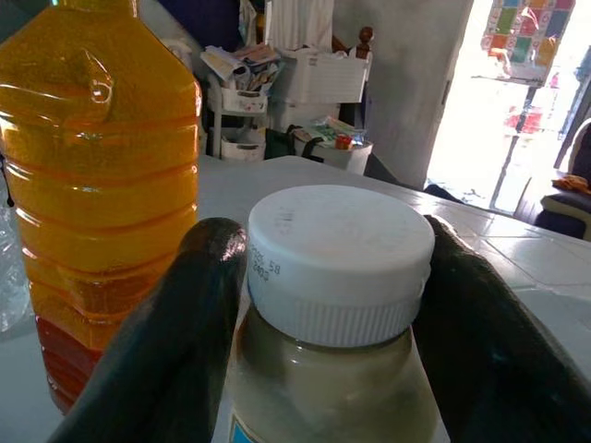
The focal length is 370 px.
How wide do my fingers need to spread to hold the white cap seen at (339, 254)? Reply in plain English. -> Maybe 1.4 inches.
When you look at this picture and think about how far things are from the camera, which would you say is nearer, the white cap seen at (339, 254) or the orange bottle seen at (99, 105)? Reply in plain English. -> Pretty sure it's the white cap.
